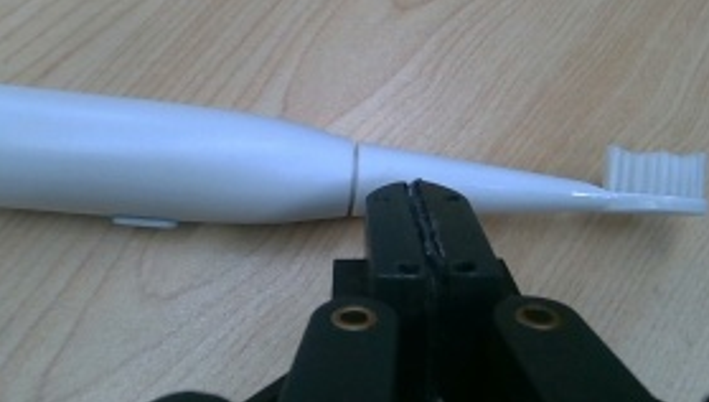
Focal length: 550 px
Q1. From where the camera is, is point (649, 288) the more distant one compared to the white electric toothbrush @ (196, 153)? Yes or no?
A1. Yes

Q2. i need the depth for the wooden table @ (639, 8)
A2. 16.2 cm

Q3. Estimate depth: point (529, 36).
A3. 15.3 cm

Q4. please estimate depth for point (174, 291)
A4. 11.8 cm

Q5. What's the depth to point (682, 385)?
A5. 12.3 cm

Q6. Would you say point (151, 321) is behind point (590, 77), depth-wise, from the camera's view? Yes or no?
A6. No

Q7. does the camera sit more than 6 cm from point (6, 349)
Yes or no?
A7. Yes

